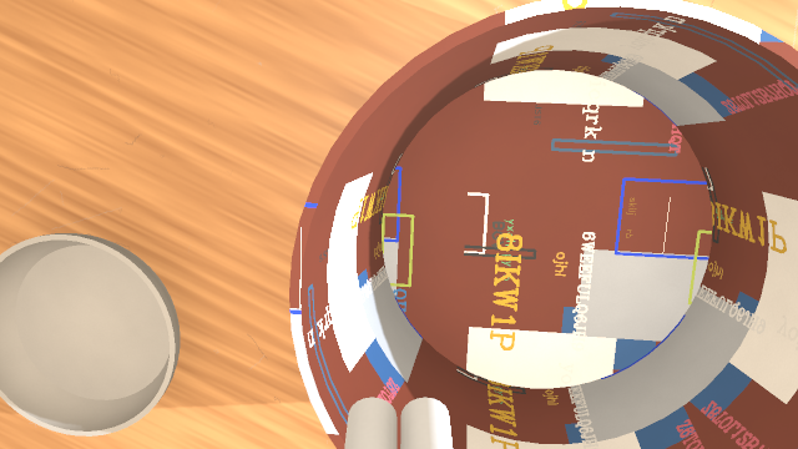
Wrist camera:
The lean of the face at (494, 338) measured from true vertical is 90°.
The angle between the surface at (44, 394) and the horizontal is 64°.
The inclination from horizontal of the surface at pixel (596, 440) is 82°.
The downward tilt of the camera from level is 78°.
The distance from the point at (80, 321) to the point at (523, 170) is 25.2 centimetres.
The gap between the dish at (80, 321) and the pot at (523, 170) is 10.3 centimetres.
